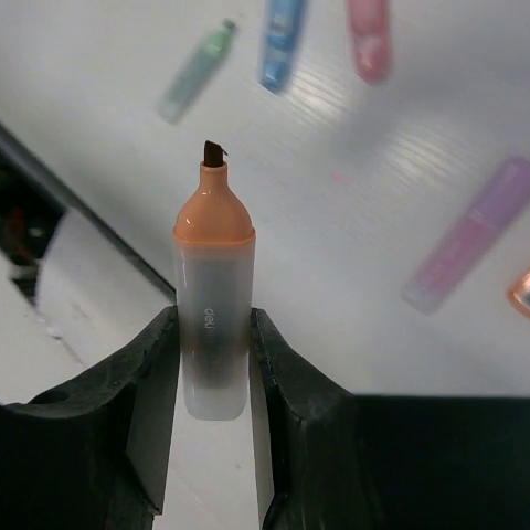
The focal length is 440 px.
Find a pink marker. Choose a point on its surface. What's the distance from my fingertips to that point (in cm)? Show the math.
Where the fingertips would meet: at (214, 317), depth ~ 14.9 cm
Pink marker: at (378, 61), depth ~ 31.4 cm
Ahead = object depth - fingertip depth = 31.4 - 14.9 = 16.5 cm
Right of the fingertips ~ 11.3 cm
Down from the fingertips ~ -16.6 cm
Total distance = sqrt(ahead**2 + right**2 + down**2) = sqrt(16.5**2 + 11.3**2 + (-16.6)**2) = 26.0 cm
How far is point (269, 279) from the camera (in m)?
0.375
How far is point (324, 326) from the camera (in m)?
0.355
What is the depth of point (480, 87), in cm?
28.8
